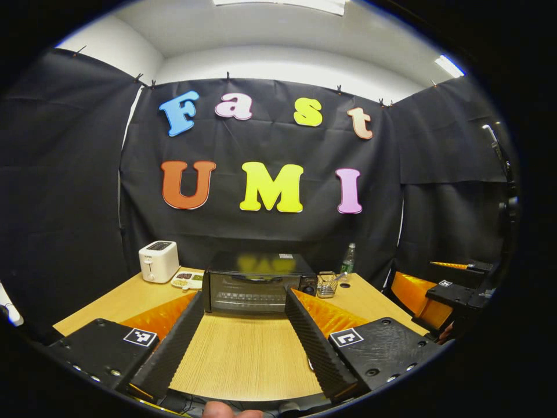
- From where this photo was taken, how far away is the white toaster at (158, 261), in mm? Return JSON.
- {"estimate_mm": 546}
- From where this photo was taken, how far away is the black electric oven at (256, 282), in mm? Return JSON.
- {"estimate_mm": 445}
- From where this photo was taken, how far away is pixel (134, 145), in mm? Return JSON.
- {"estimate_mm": 724}
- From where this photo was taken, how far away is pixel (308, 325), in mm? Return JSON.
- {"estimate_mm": 85}
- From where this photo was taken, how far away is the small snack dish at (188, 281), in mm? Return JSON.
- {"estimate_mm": 603}
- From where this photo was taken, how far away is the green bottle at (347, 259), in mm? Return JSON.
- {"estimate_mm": 736}
